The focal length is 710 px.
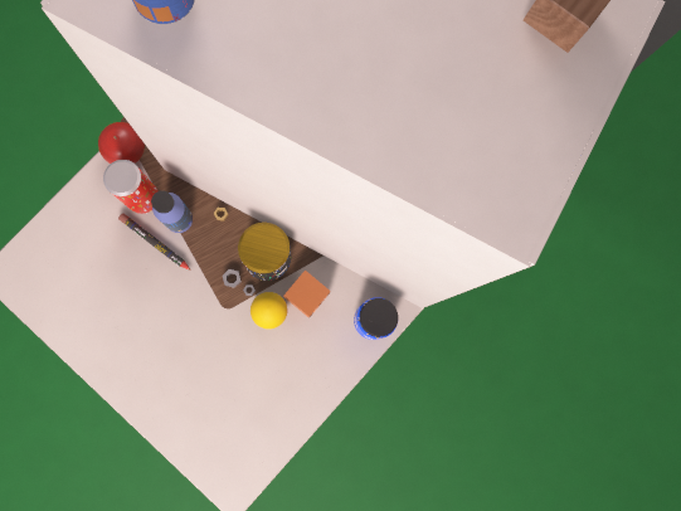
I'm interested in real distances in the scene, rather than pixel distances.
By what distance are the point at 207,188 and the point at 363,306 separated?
302 millimetres

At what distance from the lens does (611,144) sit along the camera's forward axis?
2.068 m

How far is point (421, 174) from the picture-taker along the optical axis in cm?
59.1

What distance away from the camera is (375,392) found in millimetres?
1937

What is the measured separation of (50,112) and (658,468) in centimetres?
195.9

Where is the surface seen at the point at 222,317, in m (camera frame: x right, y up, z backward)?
(-0.184, -0.097, -1.097)

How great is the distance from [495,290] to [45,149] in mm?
1329

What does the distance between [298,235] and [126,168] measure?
0.875ft

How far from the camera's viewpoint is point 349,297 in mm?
1112

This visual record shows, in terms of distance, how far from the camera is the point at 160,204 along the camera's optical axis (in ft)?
3.218

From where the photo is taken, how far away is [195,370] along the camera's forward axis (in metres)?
1.084

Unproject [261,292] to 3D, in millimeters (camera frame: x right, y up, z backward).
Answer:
(-124, -58, -1106)

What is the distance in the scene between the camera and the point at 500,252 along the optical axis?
588 mm

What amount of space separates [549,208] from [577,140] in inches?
2.53

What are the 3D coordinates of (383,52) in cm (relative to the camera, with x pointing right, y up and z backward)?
(3.6, 17.4, -60.4)

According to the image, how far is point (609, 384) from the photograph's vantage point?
6.470 feet

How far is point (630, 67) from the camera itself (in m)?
0.612
